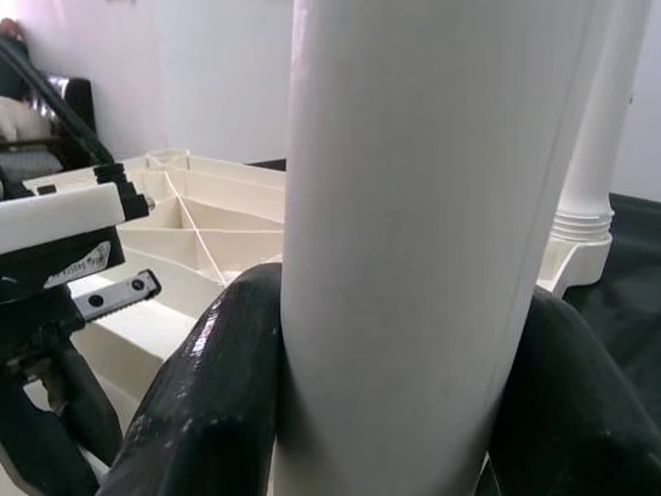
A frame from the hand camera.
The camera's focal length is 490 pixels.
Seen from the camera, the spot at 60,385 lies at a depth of 20.3 centimetres.
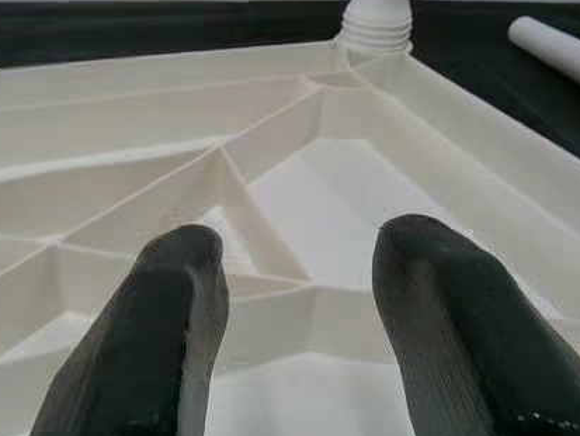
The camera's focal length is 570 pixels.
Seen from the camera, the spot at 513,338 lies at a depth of 6.7 centimetres.
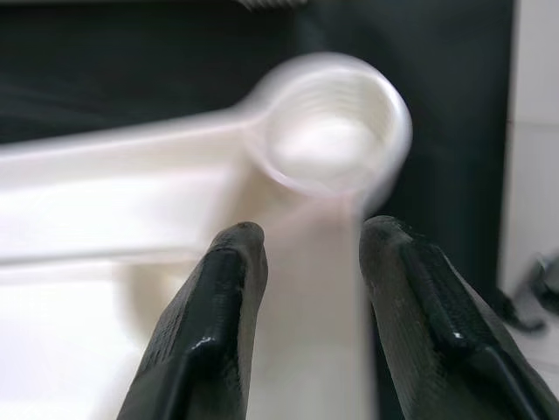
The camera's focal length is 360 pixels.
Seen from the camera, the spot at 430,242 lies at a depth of 7.6 centimetres.
